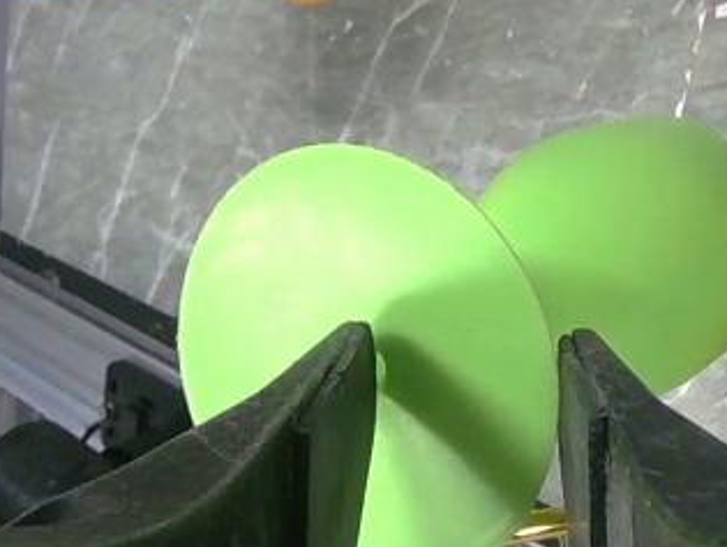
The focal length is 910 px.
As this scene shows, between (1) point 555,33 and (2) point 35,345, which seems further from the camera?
(2) point 35,345

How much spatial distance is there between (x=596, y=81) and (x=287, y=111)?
19.3 centimetres

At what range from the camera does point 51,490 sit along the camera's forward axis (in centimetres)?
49.8

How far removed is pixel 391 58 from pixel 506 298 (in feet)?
1.178

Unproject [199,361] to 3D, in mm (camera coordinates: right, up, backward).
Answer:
(-28, -15, -165)

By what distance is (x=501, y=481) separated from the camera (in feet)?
0.449

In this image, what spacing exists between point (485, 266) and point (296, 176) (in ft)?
0.115

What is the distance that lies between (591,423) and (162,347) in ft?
1.840

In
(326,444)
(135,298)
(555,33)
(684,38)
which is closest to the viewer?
(326,444)

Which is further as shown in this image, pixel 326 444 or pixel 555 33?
pixel 555 33

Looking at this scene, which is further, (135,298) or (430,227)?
(135,298)

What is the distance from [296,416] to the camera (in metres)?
0.106

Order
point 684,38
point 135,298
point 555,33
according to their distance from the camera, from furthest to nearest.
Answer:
1. point 135,298
2. point 555,33
3. point 684,38

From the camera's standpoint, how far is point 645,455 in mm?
84

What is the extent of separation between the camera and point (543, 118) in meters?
0.422

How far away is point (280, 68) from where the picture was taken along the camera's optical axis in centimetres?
52.3

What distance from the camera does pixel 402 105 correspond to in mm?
473

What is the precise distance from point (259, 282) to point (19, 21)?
1.946 ft

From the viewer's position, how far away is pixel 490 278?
0.134 meters

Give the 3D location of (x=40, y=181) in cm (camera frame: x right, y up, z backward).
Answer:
(-22.8, 6.7, -68.9)

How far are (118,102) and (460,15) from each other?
272 millimetres

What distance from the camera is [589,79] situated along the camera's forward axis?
403 millimetres

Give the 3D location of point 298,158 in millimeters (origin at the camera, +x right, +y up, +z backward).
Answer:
(-10, 18, -147)
